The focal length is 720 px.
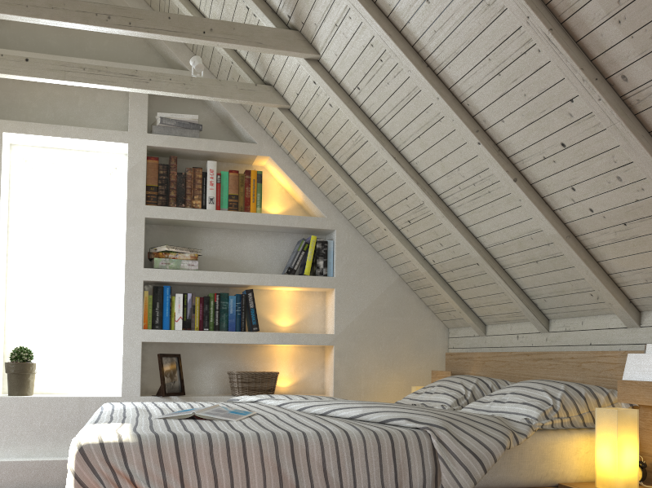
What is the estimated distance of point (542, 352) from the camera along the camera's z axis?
2.96 m

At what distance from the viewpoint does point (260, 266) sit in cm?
415

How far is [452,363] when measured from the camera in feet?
12.5

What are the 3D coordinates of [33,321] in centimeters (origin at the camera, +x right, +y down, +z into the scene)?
(-161, 43, 395)

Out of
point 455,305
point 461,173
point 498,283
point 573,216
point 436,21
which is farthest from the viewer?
point 455,305

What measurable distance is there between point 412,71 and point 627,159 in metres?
0.78

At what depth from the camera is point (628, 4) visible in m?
1.72

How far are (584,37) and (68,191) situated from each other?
3064mm

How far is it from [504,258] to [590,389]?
76cm

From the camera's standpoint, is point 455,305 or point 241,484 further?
point 455,305

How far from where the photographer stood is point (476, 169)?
2.70 m

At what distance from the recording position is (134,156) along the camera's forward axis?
3.87 meters

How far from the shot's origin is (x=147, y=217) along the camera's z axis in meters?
3.84

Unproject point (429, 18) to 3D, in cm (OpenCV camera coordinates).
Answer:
(32, -69, 230)

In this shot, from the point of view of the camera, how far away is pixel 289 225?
4017 millimetres

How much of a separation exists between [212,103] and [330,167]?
2.99ft

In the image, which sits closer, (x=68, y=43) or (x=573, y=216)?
(x=573, y=216)

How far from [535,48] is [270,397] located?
1833 millimetres

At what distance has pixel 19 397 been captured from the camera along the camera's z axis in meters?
3.54

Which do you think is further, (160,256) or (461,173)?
(160,256)

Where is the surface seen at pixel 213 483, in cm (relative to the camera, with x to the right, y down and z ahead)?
(-31, 66, 192)

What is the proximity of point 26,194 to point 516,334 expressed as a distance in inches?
106

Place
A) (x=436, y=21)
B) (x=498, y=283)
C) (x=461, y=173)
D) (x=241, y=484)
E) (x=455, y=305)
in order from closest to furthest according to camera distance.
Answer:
1. (x=241, y=484)
2. (x=436, y=21)
3. (x=461, y=173)
4. (x=498, y=283)
5. (x=455, y=305)
